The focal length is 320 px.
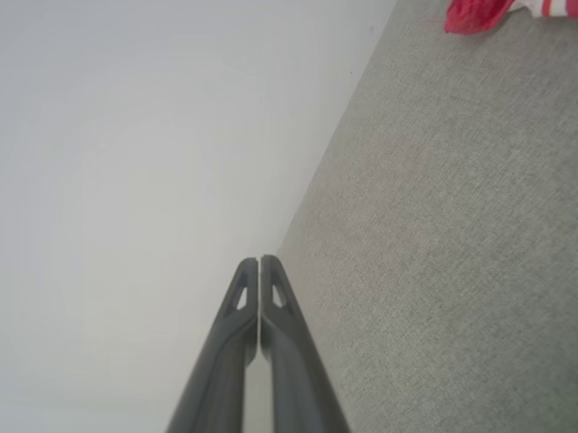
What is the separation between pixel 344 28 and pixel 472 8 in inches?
14.12

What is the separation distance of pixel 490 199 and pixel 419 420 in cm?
12.3

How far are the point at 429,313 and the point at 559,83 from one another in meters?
0.128

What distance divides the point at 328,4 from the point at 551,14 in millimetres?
414

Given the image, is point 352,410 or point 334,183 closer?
point 352,410

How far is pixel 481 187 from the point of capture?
179mm

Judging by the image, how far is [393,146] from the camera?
26.3 centimetres

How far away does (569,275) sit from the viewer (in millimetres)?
135

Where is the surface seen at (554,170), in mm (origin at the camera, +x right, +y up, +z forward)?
(113, 20, 148)

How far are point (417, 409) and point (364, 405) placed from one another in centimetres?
4.7

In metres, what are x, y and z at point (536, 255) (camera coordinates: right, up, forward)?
(0.105, -0.017, 0.147)

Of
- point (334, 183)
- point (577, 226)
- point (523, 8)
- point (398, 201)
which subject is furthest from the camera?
point (334, 183)

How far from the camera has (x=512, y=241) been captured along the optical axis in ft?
0.519

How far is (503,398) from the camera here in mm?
147

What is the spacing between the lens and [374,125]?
302mm

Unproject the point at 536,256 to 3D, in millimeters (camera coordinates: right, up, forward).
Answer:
(105, -17, 147)

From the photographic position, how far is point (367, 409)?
0.719 ft

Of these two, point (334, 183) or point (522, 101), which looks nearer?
point (522, 101)

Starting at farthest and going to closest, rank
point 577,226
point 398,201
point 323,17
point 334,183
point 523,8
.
point 323,17
point 334,183
point 398,201
point 523,8
point 577,226

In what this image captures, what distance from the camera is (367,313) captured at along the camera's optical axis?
239 millimetres

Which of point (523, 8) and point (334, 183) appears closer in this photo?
point (523, 8)

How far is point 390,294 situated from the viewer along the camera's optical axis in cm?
22.3

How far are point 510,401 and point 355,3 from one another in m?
0.541
